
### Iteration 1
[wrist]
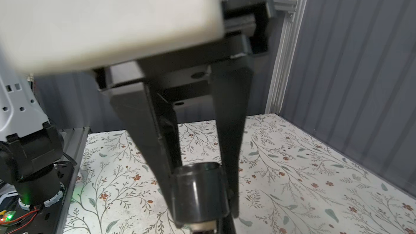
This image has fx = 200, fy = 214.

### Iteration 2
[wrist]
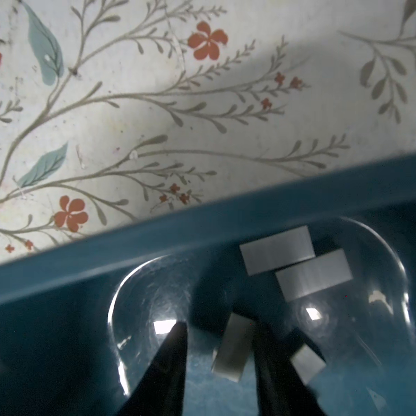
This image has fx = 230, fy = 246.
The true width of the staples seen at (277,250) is 1.3 cm.
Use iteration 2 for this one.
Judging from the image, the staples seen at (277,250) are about 2.7 cm long.
